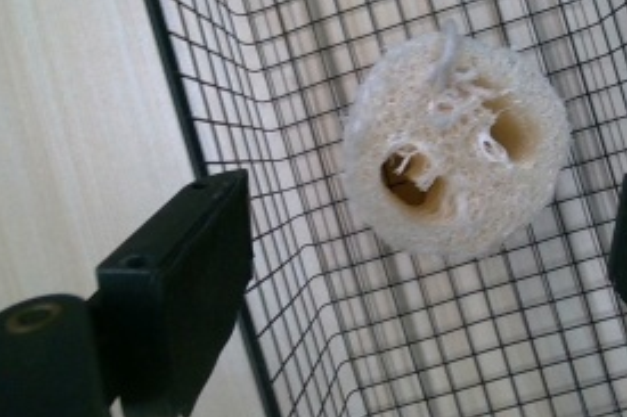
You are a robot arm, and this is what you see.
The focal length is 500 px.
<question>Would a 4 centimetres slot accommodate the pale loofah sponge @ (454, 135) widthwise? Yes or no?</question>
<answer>no</answer>
